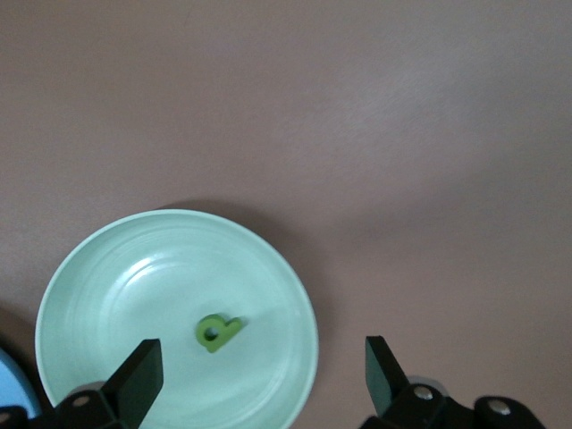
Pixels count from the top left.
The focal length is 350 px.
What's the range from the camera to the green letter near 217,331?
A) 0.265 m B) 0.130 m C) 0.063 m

A

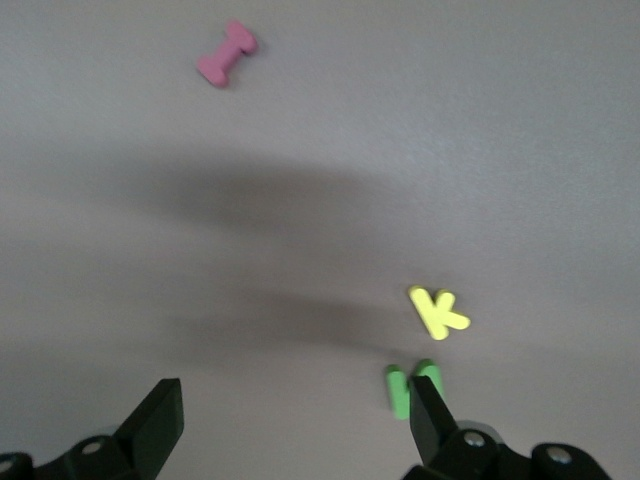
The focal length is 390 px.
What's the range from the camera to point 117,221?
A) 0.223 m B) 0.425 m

A

